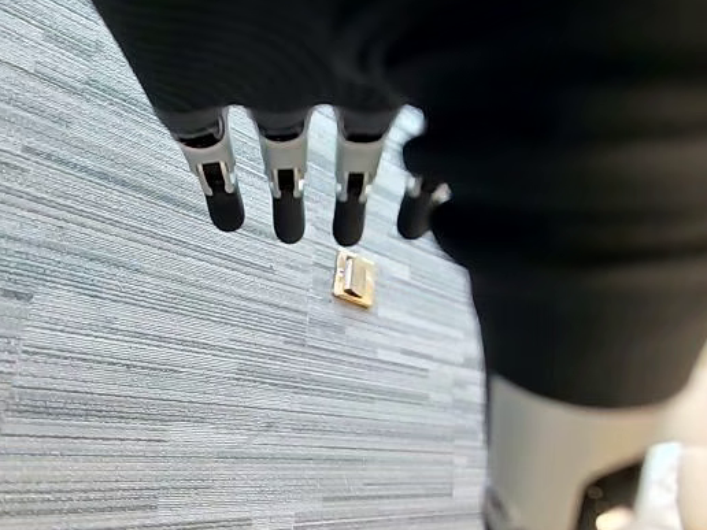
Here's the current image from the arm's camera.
Prompt: farther from camera: the spot at (458, 459) or the spot at (326, 84)?
Response: The spot at (458, 459), it's more distant.

Prompt: how far the spot at (458, 459) from the spot at (326, 84)
Response: 1051 millimetres or so.

Prompt: How far does the camera sit from the spot at (602, 490)?
Response: Roughly 58 millimetres from the viewpoint.

Prompt: how far away is the spot at (192, 295) from the camera in this shot
Response: Close to 663 millimetres.

Prompt: What's the z-distance of the spot at (170, 238) from the camera?
Response: 662 millimetres, roughly.

